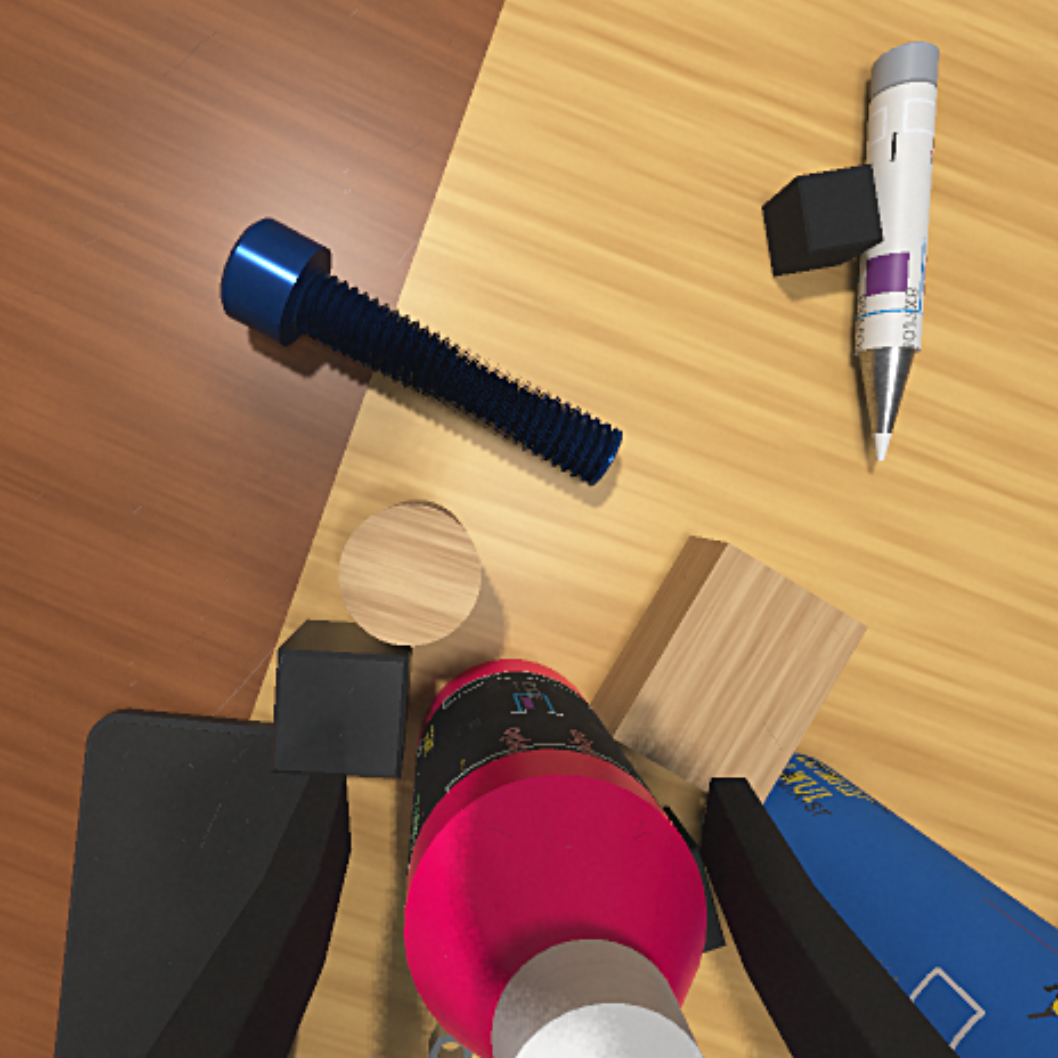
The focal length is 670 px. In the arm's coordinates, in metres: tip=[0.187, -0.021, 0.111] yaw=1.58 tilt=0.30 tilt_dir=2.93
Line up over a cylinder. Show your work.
Cylinder: at (409, 573)
Going straight down, the gripper lands at: (501, 722)
Gap right in the image ≈ -0.027 m
Gap up in the image ≈ 0.052 m
Image right, in the arm's axes = (cos(yaw), sin(yaw)) = (cos(1.58), sin(1.58)) = (-0.009, 1.000)
Image up, in the arm's axes = (-sin(yaw), cos(yaw)) = (-1.000, -0.009)
Move = gap right · image right + gap up · image up = -0.027 · (-0.009, 1.000) + 0.052 · (-1.000, -0.009) = (-0.052, -0.027) m
Goal = tip + move = (0.187, -0.021) + (-0.052, -0.027) = (0.135, -0.048) m
Distance to move = √((-0.052)² + (-0.027)²) = 0.059 m
Lined up already (within 0.02 m)? 0.059 ≥ 0.02, so no
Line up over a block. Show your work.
Block: at (340, 703)
Going straight down, the gripper lands at: (501, 722)
Gap right in the image ≈ -0.045 m
Gap up in the image ≈ 0.015 m
Image right, in the arm's axes = (cos(yaw), sin(yaw)) = (cos(1.58), sin(1.58)) = (-0.009, 1.000)
Image up, in the arm's axes = (-sin(yaw), cos(yaw)) = (-1.000, -0.009)
Move = gap right · image right + gap up · image up = -0.045 · (-0.009, 1.000) + 0.015 · (-1.000, -0.009) = (-0.015, -0.045) m
Goal = tip + move = (0.187, -0.021) + (-0.015, -0.045) = (0.172, -0.066) m
Distance to move = √((-0.015)² + (-0.045)²) = 0.047 m
Lined up already (within 0.02 m)? 0.047 ≥ 0.02, so no
